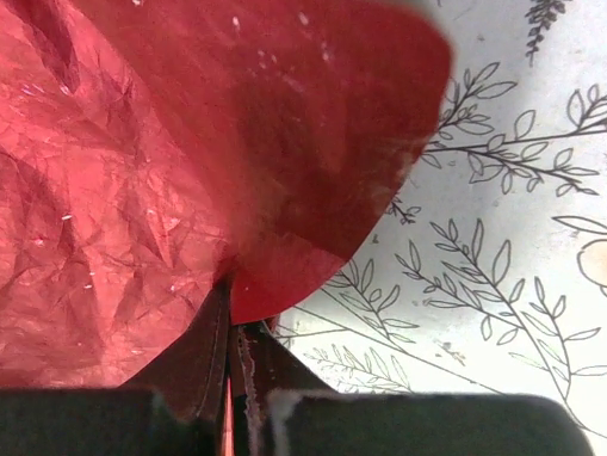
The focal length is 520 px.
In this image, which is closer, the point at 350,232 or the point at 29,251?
the point at 350,232

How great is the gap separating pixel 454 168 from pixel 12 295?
0.502ft

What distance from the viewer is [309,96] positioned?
0.365 ft

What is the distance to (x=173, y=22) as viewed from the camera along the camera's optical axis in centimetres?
11.1

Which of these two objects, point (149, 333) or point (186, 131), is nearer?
point (186, 131)

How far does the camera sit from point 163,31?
0.369ft

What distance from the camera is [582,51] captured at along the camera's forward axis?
0.087m

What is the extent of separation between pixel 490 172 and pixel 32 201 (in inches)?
5.11

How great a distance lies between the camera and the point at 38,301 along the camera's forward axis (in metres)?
0.172

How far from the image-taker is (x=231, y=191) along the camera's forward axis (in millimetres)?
127

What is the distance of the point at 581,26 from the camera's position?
3.38 inches

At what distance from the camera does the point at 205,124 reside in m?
0.121

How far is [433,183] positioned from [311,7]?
0.138 ft

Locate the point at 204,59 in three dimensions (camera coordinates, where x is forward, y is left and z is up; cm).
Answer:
(11.3, 2.2, 3.7)

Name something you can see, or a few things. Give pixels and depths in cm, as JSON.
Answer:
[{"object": "paper", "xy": [57, 160], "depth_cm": 14.3}]

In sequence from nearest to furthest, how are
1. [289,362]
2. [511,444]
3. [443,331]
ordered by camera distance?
[511,444], [289,362], [443,331]

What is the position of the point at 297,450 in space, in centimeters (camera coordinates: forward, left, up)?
(3.2, 0.0, -1.4)

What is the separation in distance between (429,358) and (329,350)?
0.090 ft
